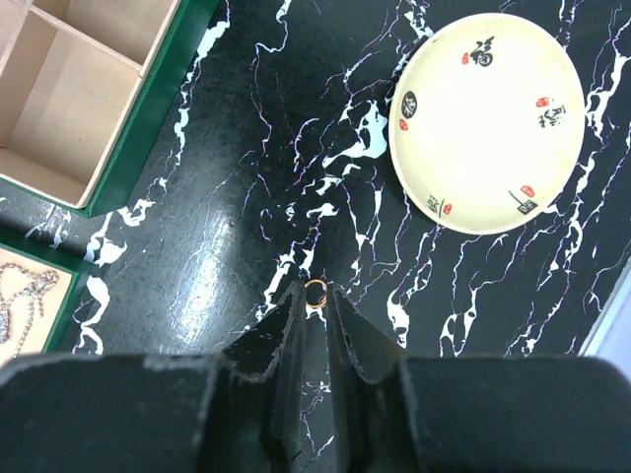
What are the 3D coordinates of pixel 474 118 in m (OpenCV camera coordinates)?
(0.115, -0.090, 0.284)

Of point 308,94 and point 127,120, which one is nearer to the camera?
point 127,120

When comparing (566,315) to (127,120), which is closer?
(127,120)

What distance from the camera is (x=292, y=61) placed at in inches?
10.18

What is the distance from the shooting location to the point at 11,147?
0.23m

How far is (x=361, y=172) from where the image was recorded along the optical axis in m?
0.28

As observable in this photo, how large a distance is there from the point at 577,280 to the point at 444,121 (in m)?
0.18

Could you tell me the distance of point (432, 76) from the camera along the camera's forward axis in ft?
0.88

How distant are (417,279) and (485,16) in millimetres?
191

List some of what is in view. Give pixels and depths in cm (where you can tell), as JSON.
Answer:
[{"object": "round cream plate", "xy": [483, 118], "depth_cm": 28.5}, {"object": "small gold ring", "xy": [315, 293]}]

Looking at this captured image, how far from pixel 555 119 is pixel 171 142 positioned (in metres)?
0.28

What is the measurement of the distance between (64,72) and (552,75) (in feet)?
1.08

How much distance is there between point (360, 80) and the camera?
0.880ft

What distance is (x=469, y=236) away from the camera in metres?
0.30

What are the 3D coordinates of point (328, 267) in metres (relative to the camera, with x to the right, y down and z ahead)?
(0.007, 0.020, 0.289)

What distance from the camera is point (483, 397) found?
0.03m

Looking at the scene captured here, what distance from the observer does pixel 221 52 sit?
0.25 metres

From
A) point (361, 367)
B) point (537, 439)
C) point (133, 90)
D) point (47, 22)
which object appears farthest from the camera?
point (47, 22)
